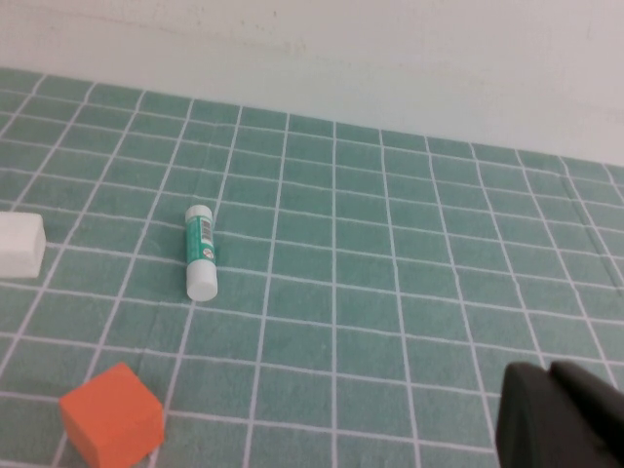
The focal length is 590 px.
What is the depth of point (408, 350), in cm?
41.0
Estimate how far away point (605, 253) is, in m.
0.539
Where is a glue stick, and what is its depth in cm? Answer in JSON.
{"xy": [200, 253], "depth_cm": 41.9}
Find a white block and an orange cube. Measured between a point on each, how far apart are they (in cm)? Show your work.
White block: at (19, 244), depth ≈ 38.6 cm
Orange cube: at (110, 417), depth ≈ 29.3 cm
Difference in the image plane ≈ 12.3 cm
Depth difference = 38.6 - 29.3 = 9.3 cm
Distance = sqrt(difference in the image plane^2 + depth difference^2) = sqrt(12.3^2 + 9.3^2) = 15.4 cm
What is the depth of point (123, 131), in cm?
55.9
